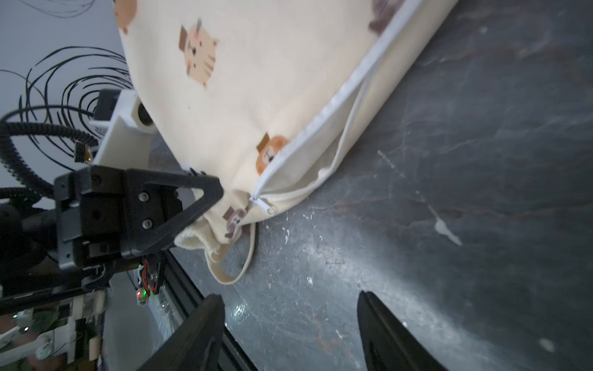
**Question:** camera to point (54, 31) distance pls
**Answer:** about 0.466 m

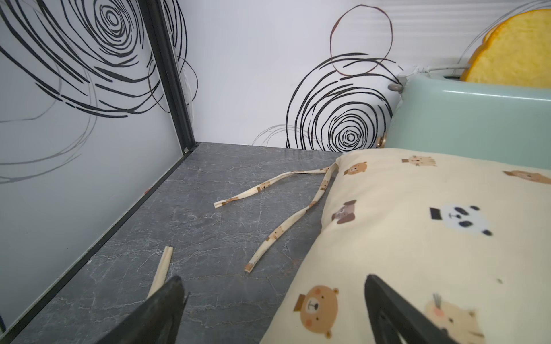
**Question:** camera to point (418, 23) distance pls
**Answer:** about 0.339 m

